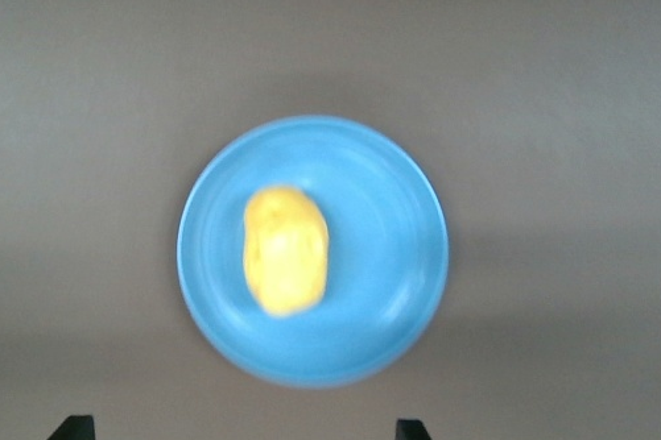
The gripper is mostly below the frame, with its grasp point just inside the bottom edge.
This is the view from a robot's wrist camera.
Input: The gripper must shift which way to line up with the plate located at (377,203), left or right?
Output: right
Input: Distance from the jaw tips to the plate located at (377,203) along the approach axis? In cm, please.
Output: 23.2
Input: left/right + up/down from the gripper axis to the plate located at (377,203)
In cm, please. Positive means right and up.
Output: (8.5, 6.4)
